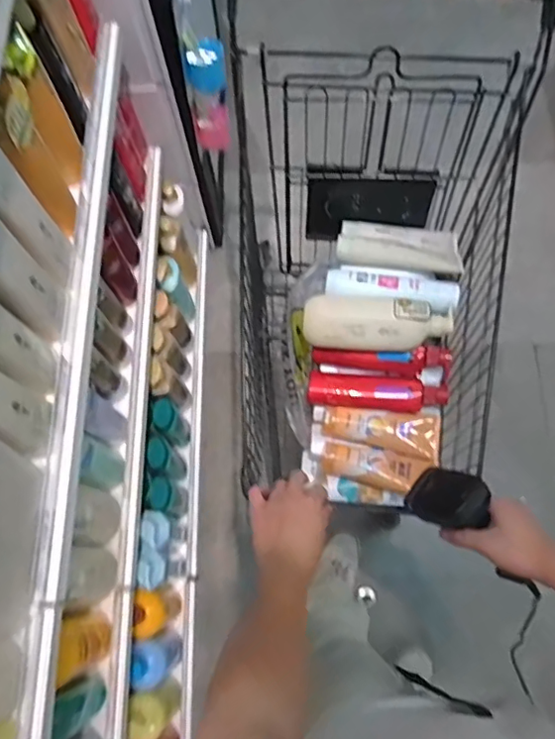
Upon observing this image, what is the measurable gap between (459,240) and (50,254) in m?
0.706

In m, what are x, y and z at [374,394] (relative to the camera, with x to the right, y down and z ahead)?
(0.163, 0.043, 0.928)

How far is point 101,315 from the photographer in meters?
0.926

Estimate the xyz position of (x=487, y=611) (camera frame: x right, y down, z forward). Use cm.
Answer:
(47.7, 55.2, 125.4)

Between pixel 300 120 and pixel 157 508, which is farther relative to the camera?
pixel 157 508

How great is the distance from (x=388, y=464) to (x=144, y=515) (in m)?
0.479

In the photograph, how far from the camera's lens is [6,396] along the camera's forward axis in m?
0.585

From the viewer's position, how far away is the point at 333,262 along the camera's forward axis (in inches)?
43.28

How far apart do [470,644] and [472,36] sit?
186.8cm

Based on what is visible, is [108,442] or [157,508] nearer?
[108,442]

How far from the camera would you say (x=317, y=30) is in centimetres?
211.3

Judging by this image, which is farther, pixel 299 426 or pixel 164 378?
pixel 164 378

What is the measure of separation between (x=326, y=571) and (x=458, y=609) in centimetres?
31.8

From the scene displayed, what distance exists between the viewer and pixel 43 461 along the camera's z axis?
2.156 ft

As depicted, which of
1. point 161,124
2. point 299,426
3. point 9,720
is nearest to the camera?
point 9,720

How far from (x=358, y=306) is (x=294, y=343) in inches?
7.03

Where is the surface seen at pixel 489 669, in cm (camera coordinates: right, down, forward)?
(47.1, 66.8, 122.8)

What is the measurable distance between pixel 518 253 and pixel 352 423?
0.987m

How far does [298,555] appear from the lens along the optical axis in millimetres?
592

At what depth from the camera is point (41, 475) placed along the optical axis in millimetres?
654

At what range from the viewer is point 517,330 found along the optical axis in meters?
1.581

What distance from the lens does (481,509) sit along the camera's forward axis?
0.618 m

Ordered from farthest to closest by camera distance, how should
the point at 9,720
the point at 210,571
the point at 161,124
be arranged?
the point at 210,571 > the point at 161,124 > the point at 9,720
